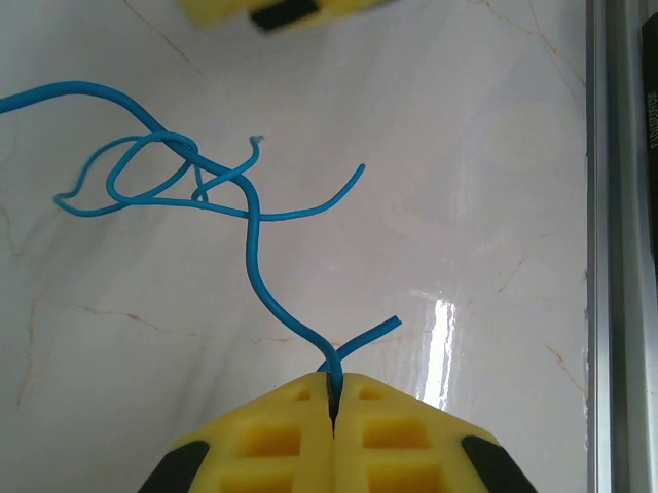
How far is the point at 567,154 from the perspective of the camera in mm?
228

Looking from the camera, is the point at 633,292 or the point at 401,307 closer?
the point at 401,307

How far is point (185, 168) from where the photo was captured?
0.587ft

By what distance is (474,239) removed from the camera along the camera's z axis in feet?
0.642

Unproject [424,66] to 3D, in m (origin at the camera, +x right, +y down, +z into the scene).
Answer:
(0.054, -0.103, 0.231)

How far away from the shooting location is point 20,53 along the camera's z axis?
184 millimetres

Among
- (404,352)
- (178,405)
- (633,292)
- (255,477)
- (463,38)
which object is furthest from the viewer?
(463,38)

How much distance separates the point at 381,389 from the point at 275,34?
20.1 centimetres

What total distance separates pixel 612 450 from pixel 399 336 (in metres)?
0.105

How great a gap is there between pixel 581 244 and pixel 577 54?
0.140 metres

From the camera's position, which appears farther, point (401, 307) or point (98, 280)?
point (401, 307)

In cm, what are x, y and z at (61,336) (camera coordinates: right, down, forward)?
(-9.8, 3.3, 14.7)

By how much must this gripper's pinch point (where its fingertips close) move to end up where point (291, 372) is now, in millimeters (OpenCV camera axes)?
(-16, 15, 64)

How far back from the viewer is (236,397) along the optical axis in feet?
0.495

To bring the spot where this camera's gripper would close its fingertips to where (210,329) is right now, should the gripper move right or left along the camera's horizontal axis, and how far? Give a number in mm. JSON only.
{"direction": "left", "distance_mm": 48}

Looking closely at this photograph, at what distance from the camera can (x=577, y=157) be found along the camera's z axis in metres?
0.229

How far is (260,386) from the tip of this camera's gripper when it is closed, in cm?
6.9

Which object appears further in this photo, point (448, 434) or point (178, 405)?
point (178, 405)

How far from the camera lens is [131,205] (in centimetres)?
16.9

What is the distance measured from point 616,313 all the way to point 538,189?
7.3 centimetres

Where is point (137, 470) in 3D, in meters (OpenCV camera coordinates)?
(-0.066, 0.077, 0.137)

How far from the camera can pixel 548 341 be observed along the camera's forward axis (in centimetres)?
18.4

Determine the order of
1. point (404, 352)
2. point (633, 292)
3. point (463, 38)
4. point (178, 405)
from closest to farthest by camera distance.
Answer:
point (178, 405) → point (404, 352) → point (633, 292) → point (463, 38)

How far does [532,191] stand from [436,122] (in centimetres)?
6.3

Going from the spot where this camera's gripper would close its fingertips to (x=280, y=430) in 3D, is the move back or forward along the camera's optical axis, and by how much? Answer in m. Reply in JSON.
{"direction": "back", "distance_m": 0.020}

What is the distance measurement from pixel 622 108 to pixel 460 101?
4.50 inches

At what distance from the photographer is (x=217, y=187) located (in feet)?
0.589
